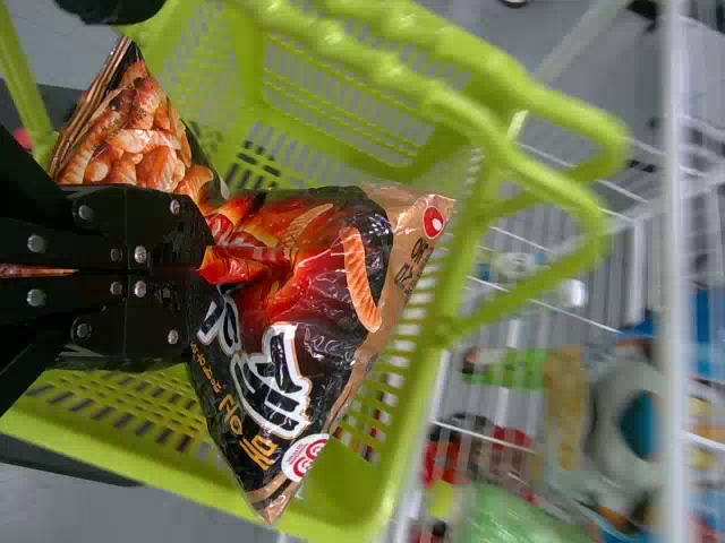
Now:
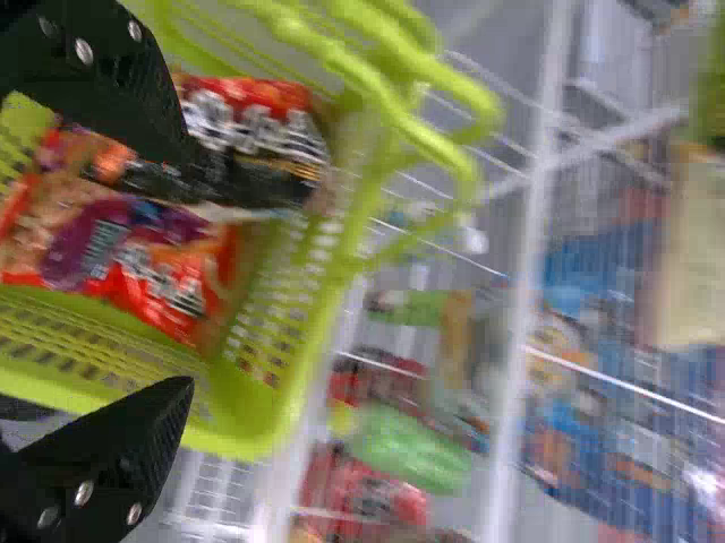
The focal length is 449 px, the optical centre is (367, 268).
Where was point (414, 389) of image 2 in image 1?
[519, 463]
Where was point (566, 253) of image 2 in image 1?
[699, 305]
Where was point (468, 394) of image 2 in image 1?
[593, 476]
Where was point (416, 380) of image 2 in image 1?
[521, 453]
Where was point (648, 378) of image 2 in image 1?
out of view
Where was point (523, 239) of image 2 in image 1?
[665, 295]
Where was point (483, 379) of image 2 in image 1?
[607, 457]
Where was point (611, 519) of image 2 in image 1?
out of view
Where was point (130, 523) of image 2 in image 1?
on the gripper
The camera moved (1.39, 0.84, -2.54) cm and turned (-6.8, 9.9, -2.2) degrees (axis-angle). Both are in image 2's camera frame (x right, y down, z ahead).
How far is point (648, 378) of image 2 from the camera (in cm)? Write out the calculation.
In image 1: out of view, so can't triangulate
Depth by eye ~ 37.1 cm
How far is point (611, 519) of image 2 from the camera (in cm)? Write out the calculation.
In image 1: out of view, so can't triangulate
Depth by eye ~ 34.6 cm
